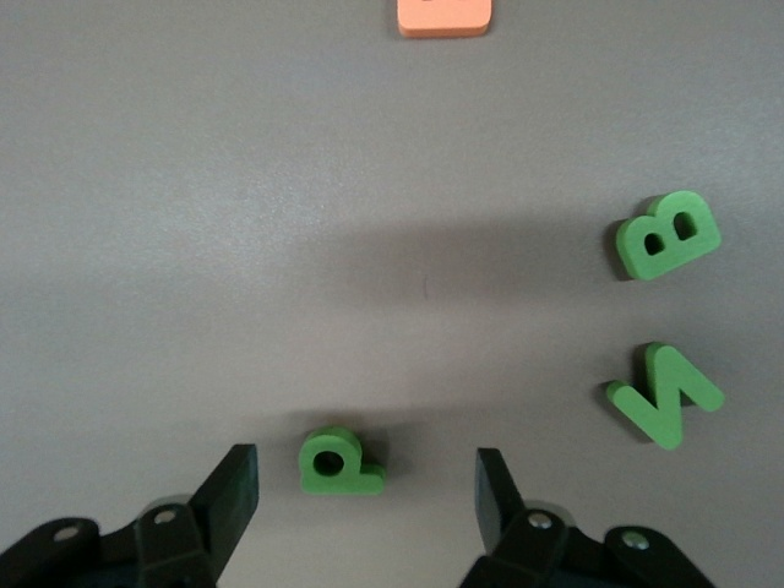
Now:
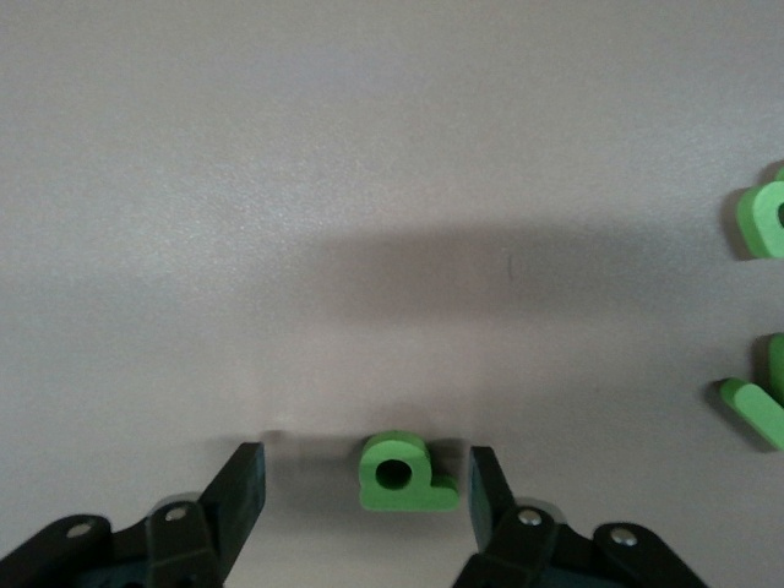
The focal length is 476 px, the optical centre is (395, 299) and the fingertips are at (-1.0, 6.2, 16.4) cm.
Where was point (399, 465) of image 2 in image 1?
[332, 456]
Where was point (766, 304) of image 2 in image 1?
[640, 318]
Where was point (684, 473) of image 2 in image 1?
[577, 461]
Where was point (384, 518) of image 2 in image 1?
[318, 500]
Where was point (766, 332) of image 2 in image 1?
[642, 341]
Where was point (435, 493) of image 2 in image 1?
[363, 479]
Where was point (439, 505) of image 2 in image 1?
[366, 489]
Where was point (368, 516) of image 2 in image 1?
[305, 498]
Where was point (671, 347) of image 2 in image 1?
[565, 354]
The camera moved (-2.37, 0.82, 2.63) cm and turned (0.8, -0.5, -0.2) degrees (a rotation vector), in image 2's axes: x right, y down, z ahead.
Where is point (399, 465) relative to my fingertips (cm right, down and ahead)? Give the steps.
In image 1: (332, 456)
Lens distortion: small
With the camera's turn undone = (332, 456) rotated by (-0.8, 0.5, 0.2) degrees = (335, 463)
Shift in x = 335 - 399 = -64 px
Pixels from centre = 335 - 395 = -60 px
Depth = (focal length * move right - pixels from centre * move ahead) / shift = (476 * (-2.37) - (-60) * 2.63) / (-64) = (-1128.12 - (-157.8)) / (-64) = -970.32 / (-64) = 15.2 cm
Right of the camera = (x - centre x) * depth / focal length = (399 - 395) * 15.2 / 476 = 0.1 cm
Down from the camera = (y - centre y) * depth / focal length = (465 - 299) * 15.2 / 476 = 5.3 cm
Offset = (right, down, depth) - fingertips = (0.1, 5.3, 15.2) - (-1.0, 6.2, 16.4) = (1.1, -0.9, -1.2) cm
Between the fingers? yes
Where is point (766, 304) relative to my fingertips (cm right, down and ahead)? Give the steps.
In image 1: (640, 318)
Lens distortion: small
With the camera's turn undone = (640, 318) rotated by (-0.8, 0.5, 0.2) degrees = (645, 326)
Shift in x = 645 - 766 = -121 px
Pixels from centre = 645 - 395 = 250 px
Depth = (focal length * move right - pixels from centre * move ahead) / shift = (476 * (-2.37) - 250 * 2.63) / (-121) = (-1128.12 - 657.5) / (-121) = -1785.62 / (-121) = 14.8 cm
Right of the camera ≈ 11.7 cm
Down from the camera ≈ 0.2 cm
Offset = (right, down, depth) - fingertips = (11.7, 0.2, 14.8) - (-1.0, 6.2, 16.4) = (12.7, -6.0, -1.6) cm
Between the fingers? no
